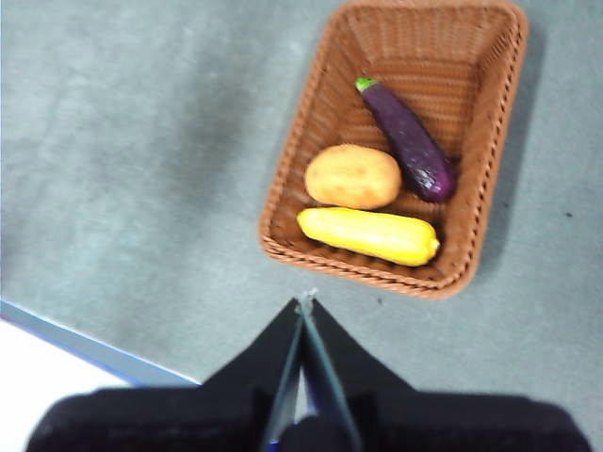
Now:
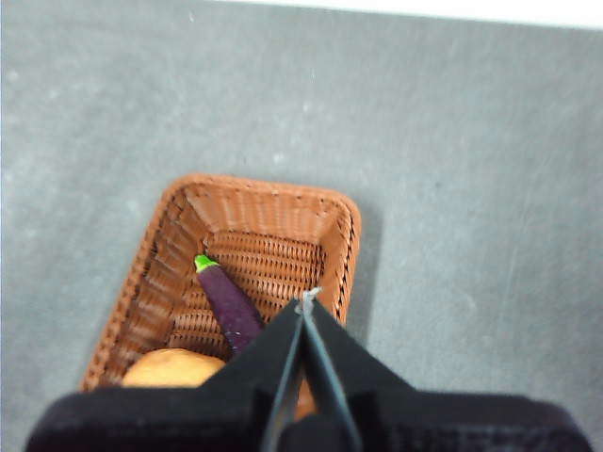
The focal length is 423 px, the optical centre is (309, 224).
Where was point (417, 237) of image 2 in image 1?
[584, 52]
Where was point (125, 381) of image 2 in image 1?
[310, 168]
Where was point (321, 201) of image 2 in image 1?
[484, 9]
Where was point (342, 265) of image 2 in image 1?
[507, 65]
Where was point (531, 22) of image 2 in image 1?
out of view
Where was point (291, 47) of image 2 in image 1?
out of view
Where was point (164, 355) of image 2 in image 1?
[341, 147]
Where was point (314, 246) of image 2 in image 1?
[471, 65]
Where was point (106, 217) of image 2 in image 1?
[273, 58]
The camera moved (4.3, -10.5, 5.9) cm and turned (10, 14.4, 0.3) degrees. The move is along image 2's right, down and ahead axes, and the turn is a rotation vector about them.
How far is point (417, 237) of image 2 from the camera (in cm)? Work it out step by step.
Same point in image 1: (584, 52)
Lens distortion: small
With the camera's turn undone = (584, 52) rotated by (-10, -14.4, -0.3) degrees = (442, 146)
Shift in y = 146 - 237 = -91 px
Pixels from centre = 146 - 224 = -78 px
Depth = (focal length · move down - pixels from centre · move ahead) / shift = (423 · (-10.5) - (-78) · 5.9) / (-91) = (-4441.5 - (-460.2)) / (-91) = -3981.3 / (-91) = 43.8 cm
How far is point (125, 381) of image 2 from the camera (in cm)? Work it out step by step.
Same point in image 1: (310, 168)
Lens distortion: small
With the camera's turn undone = (310, 168) rotated by (-10, -14.4, -0.3) degrees = (201, 242)
Shift in y = 242 - 381 = -139 px
Pixels from centre = 242 - 224 = 18 px
Depth = (focal length · move down - pixels from centre · move ahead) / shift = (423 · (-10.5) - 18 · 5.9) / (-139) = (-4441.5 - 106.2) / (-139) = -4547.7 / (-139) = 32.7 cm
